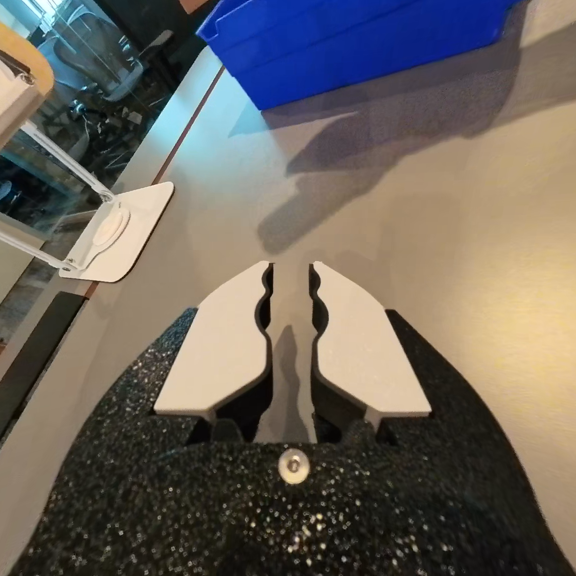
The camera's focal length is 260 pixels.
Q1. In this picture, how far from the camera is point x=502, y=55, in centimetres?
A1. 19.8 cm

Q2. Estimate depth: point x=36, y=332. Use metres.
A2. 0.391 m

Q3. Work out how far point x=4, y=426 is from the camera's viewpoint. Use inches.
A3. 12.4 in

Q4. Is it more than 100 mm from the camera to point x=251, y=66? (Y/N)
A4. Y

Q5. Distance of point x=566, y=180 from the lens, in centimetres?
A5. 14.1 cm

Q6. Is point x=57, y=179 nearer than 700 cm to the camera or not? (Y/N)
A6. Y

